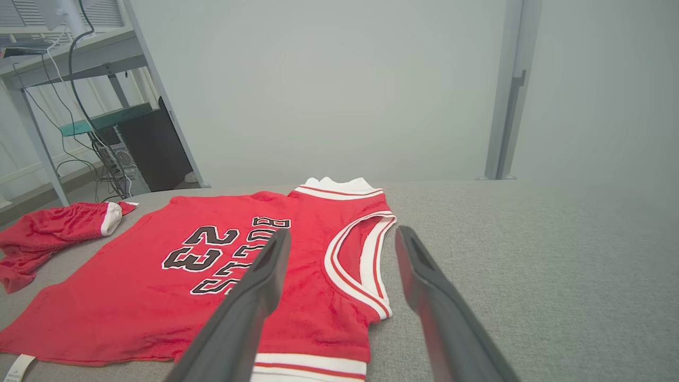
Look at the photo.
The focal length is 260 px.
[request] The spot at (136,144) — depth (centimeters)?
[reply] Depth: 125 centimeters.
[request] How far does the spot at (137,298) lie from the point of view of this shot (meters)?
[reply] 0.28 meters or so.
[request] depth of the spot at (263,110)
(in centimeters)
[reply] That's 75 centimeters.
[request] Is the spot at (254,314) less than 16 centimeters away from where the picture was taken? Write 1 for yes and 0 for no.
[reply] 1
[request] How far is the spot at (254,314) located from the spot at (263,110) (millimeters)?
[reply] 776 millimeters
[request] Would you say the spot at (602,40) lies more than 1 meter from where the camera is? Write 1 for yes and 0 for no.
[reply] 0
